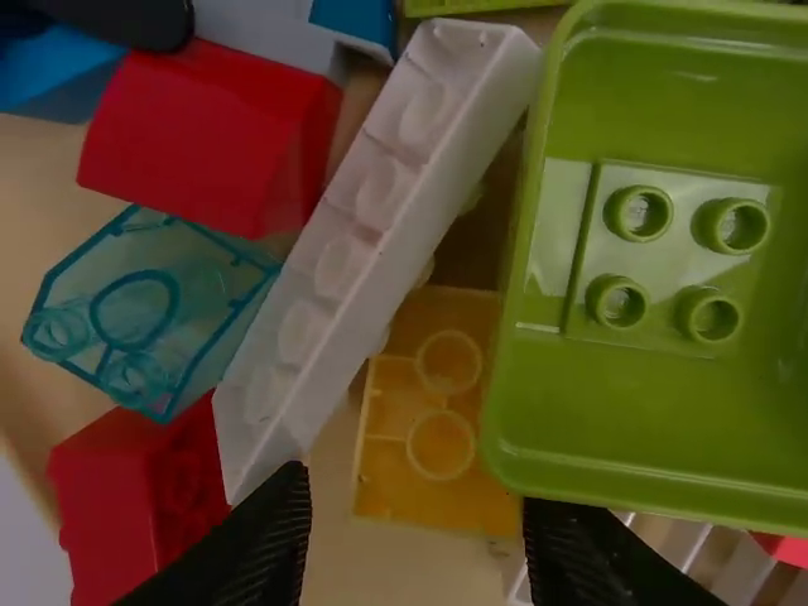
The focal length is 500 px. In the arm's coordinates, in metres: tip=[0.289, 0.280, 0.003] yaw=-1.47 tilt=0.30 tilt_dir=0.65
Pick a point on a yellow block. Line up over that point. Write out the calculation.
Yellow block: pixel (422, 476)
Going straight down, the gripper lands at: (417, 486)
Gap right in the picture ~ 0.001 m
Gap up in the picture ~ 0.003 m
Picture right, in the arm's axes = (cos(yaw), sin(yaw)) = (cos(-1.47), sin(-1.47)) = (0.101, -0.995)
Picture up, in the arm's axes = (-sin(yaw), cos(yaw)) = (0.995, 0.101)
Move = gap right * picture right + gap up * picture up = 0.001 * (0.101, -0.995) + 0.003 * (0.995, 0.101) = (0.003, -0.001) m
New position = tip + move = (0.289, 0.280) + (0.003, -0.001) = (0.292, 0.279) m
Length of the move = sqrt(0.003**2 + (-0.001)**2) = 0.003 m
Lined up to begin with (within 0.02 m)? 0.003 < 0.02, so yes
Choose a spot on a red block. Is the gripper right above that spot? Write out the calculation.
Red block: pixel (211, 135)
Going straight down, the gripper lands at: (417, 486)
Gap right in the picture ~ -0.034 m
Gap up in the picture ~ 0.065 m
Picture right, in the arm's axes = (cos(yaw), sin(yaw)) = (cos(-1.47), sin(-1.47)) = (0.101, -0.995)
Picture up, in the arm's axes = (-sin(yaw), cos(yaw)) = (0.995, 0.101)
Move = gap right * picture right + gap up * picture up = -0.034 * (0.101, -0.995) + 0.065 * (0.995, 0.101) = (0.061, 0.040) m
New position = tip + move = (0.289, 0.280) + (0.061, 0.040) = (0.350, 0.320) m
Length of the move = sqrt(0.061**2 + 0.040**2) = 0.073 m
Lined up (within 0.02 m)? 0.073 >= 0.02, so no
